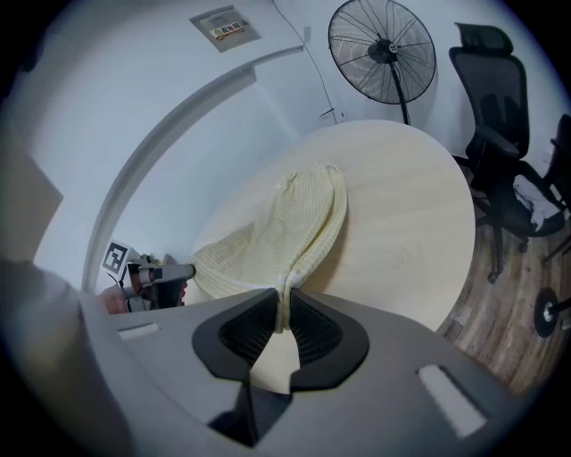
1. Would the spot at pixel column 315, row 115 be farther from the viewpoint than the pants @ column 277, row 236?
yes
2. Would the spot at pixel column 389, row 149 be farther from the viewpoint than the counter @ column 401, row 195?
yes
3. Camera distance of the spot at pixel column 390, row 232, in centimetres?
15.8cm
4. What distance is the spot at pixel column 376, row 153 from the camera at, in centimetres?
27.3cm
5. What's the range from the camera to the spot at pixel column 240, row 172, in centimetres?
116.2cm
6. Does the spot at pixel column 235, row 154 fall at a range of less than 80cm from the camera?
no
